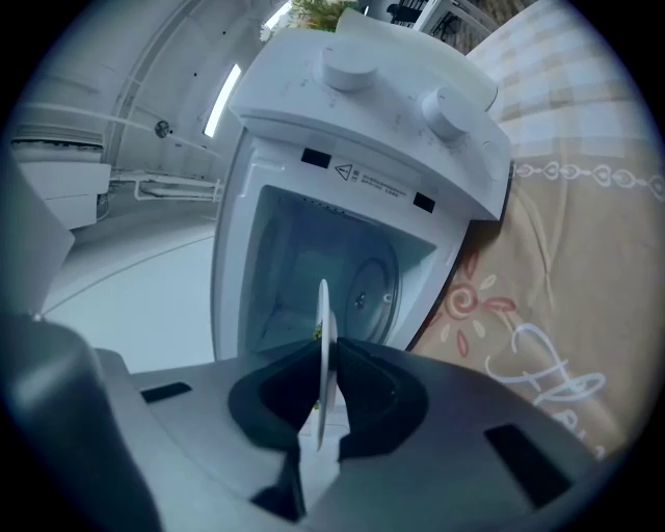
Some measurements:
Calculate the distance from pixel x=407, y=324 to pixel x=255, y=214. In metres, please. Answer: about 0.182 metres
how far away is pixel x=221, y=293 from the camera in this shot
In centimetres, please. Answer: about 12.8 centimetres
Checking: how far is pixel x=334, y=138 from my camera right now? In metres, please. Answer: about 0.089 metres
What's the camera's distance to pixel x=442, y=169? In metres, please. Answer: about 0.087 metres
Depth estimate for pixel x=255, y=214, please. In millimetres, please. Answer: about 115 millimetres
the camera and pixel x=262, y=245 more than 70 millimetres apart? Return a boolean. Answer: true
